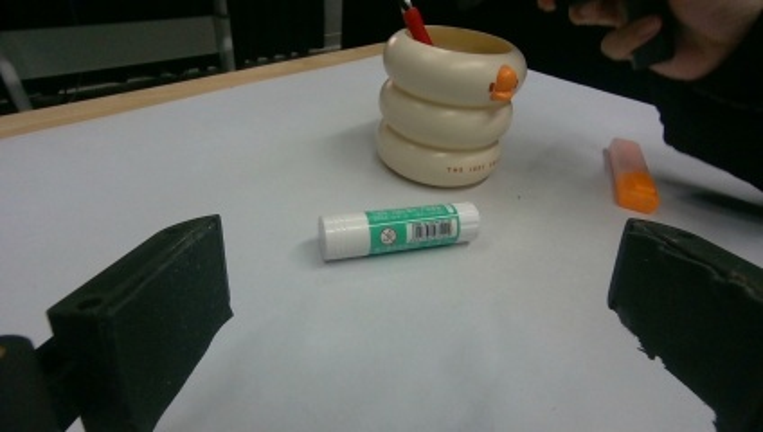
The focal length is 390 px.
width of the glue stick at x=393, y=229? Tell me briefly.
The glue stick at x=393, y=229 is approximately 2.3 cm in width.
